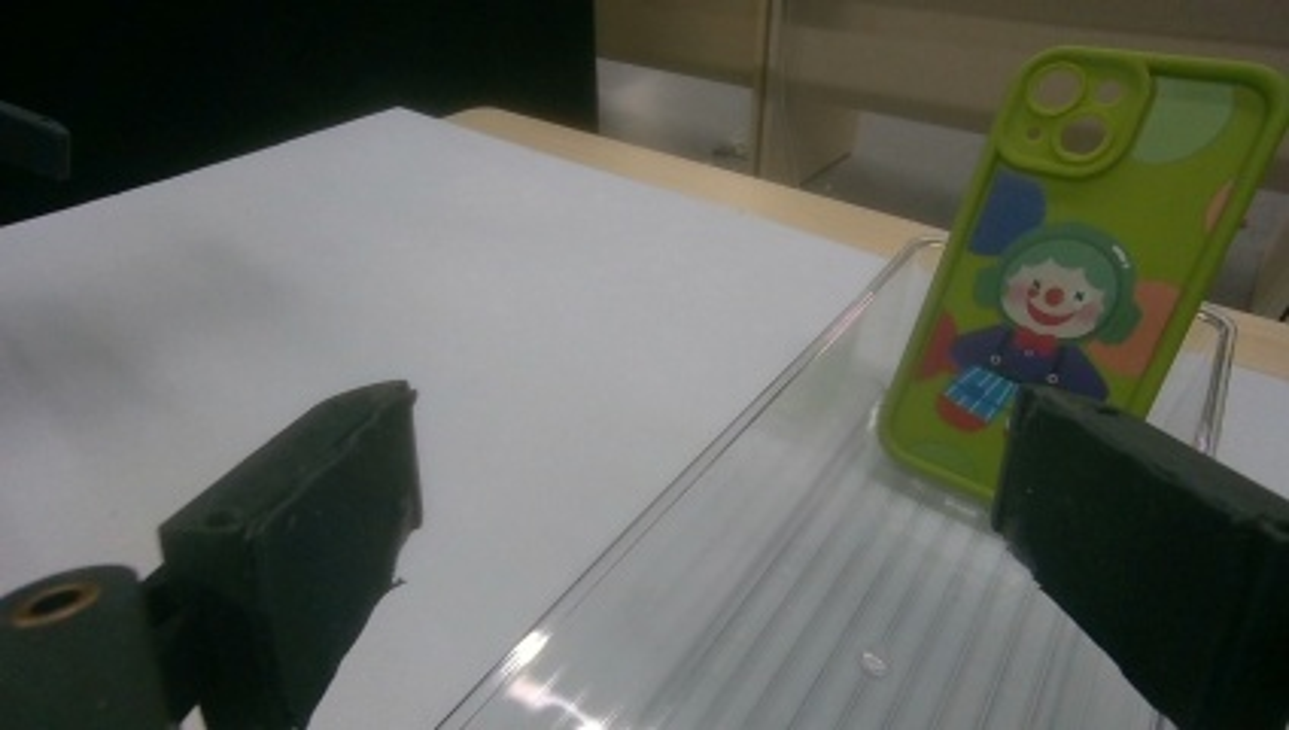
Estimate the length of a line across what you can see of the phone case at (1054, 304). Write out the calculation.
Actual size ≈ 15.3 cm
Endpoints: (967, 489), (1172, 58)
Apparent size = √((1172 − 967)² + (489 − 58)²) = 477 px
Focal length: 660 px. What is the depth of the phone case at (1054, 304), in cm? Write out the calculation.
Depth = focal length × actual size / apparent size = 660 × 15.3 / 477 = 21.2 cm
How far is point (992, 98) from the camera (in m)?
1.420
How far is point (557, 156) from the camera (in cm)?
57.9
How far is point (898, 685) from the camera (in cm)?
19.5
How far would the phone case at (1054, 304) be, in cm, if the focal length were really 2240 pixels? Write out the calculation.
Depth = focal length × actual size / apparent size = 2240 × 15.3 / 477 = 71.8 cm
